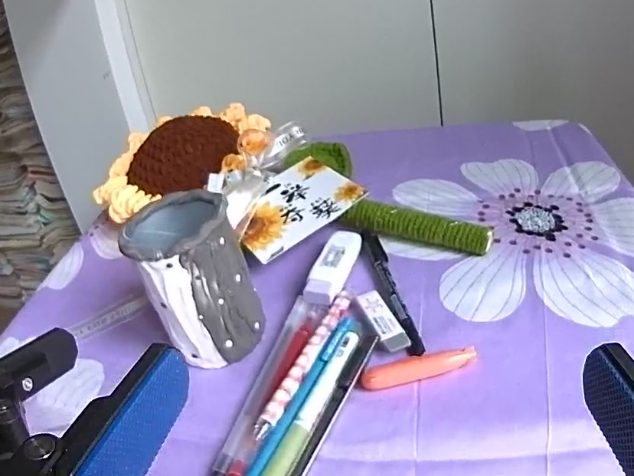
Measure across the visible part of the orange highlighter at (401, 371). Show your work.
Actual span ~ 7.0 cm
Edges: (360, 382), (476, 353)
Apparent span = sqrt((476 - 360)**2 + (382 - 353)**2) = 120 px
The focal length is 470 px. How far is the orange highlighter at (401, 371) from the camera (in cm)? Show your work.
Distance from the camera = focal length * actual span / apparent span = 470 * 7.0 / 120 = 27.4 cm
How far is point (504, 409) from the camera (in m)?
0.238
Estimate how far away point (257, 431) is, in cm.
23.0
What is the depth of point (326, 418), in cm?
24.3
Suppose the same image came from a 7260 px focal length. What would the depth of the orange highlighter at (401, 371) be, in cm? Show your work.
Distance from the camera = focal length * actual span / apparent span = 7260 * 7.0 / 120 = 423.5 cm
